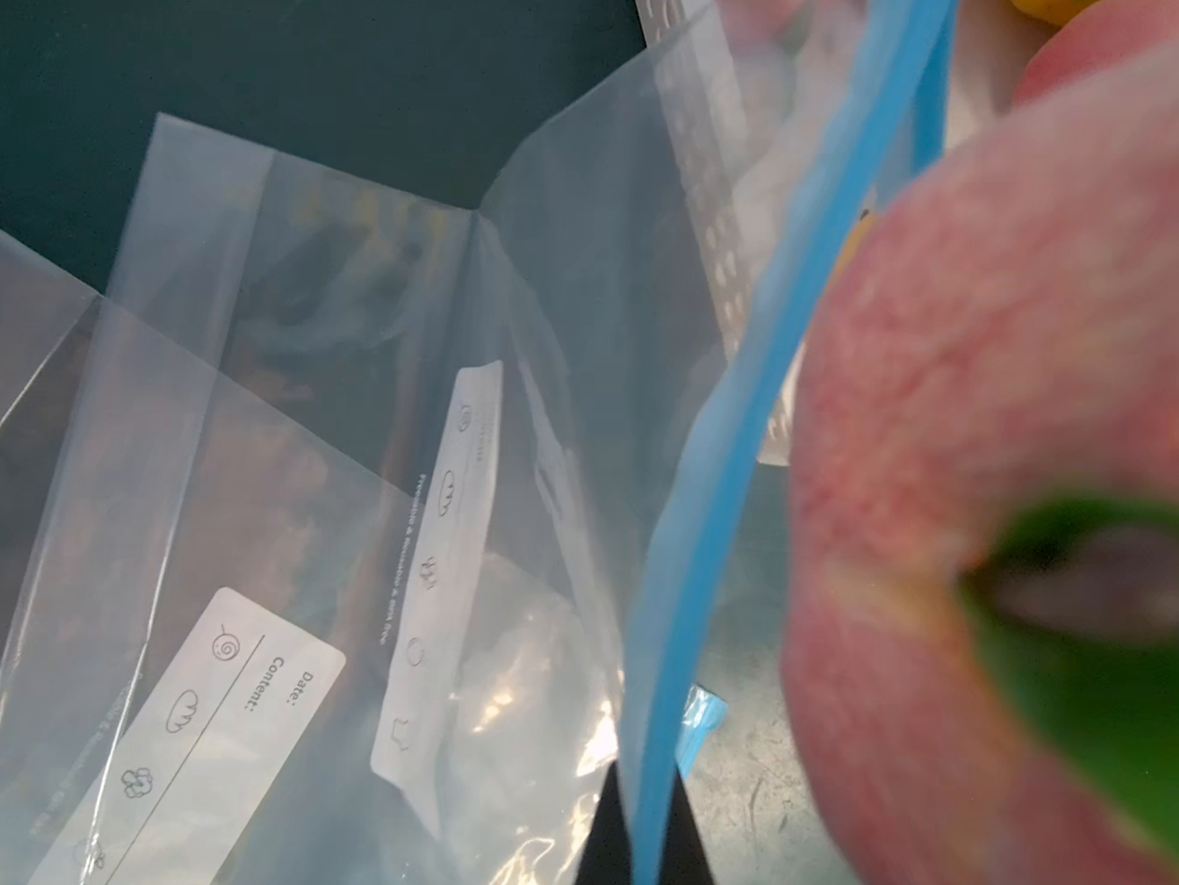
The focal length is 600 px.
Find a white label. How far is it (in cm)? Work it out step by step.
Pixel: (217, 726)
Edge pixels: (116, 746), (244, 825)
Size in the image = sqrt((244 - 116)**2 + (825 - 746)**2) = 150 px
Actual size ~ 5.0 cm
Distance = focal length * actual size / size in the image = 600 * 5.0 / 150 = 20.0 cm
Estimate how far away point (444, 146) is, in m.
0.24
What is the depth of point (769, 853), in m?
0.25
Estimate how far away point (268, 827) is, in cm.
21.2
